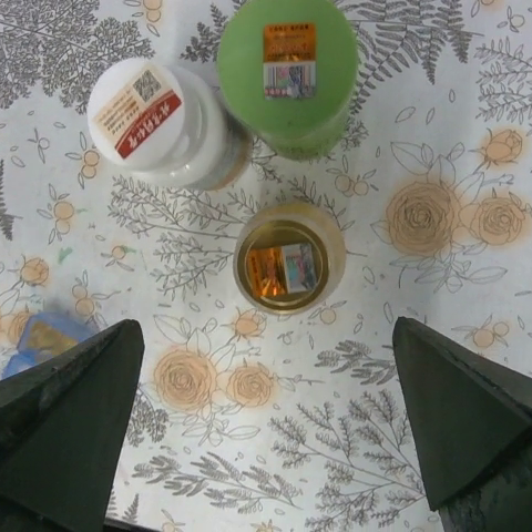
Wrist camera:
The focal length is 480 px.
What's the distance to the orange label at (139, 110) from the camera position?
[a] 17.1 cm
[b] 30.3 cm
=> a
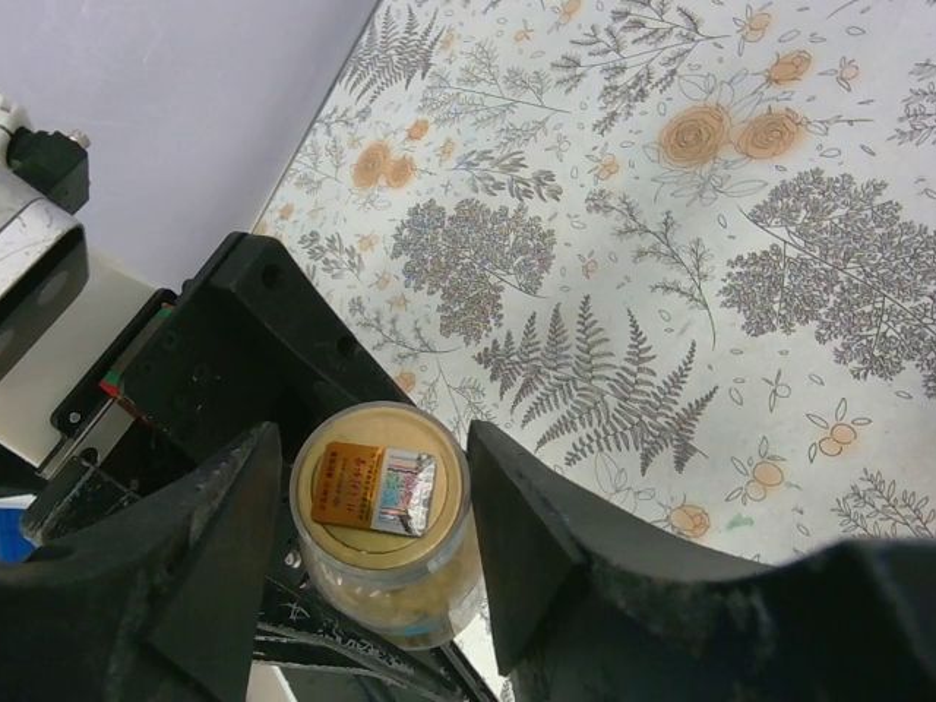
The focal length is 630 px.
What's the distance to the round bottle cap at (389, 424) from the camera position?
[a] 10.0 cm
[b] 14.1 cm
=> b
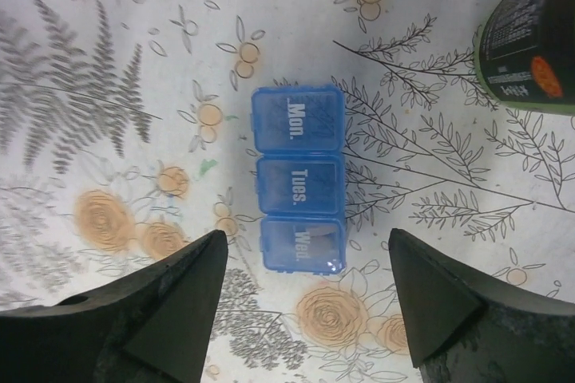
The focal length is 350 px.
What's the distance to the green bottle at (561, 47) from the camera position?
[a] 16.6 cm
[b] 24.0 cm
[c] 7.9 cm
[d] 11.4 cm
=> c
